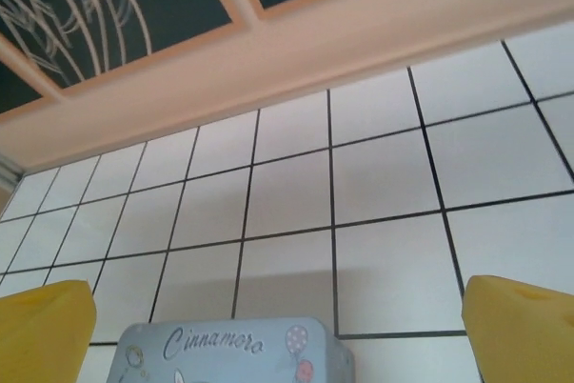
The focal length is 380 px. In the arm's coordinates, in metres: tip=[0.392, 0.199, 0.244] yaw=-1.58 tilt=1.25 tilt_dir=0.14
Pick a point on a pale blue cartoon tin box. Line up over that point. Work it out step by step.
Pale blue cartoon tin box: pixel (289, 350)
Where the gripper would land: below the image
Offset right in the image ≈ -0.062 m
Offset up in the image ≈ 0.036 m
Image right, in the arm's axes = (cos(yaw), sin(yaw)) = (cos(-1.58), sin(-1.58)) = (-0.009, -1.000)
Image up, in the arm's axes = (-sin(yaw), cos(yaw)) = (1.000, -0.009)
Move = offset right · image right + offset up · image up = -0.062 · (-0.009, -1.000) + 0.036 · (1.000, -0.009) = (0.037, 0.062) m
New position = tip + move = (0.392, 0.199) + (0.037, 0.062) = (0.429, 0.261) m
Distance to move = √(0.037² + 0.062²) = 0.072 m
Lined up already (within 0.02 m)? 0.072 ≥ 0.02, so no
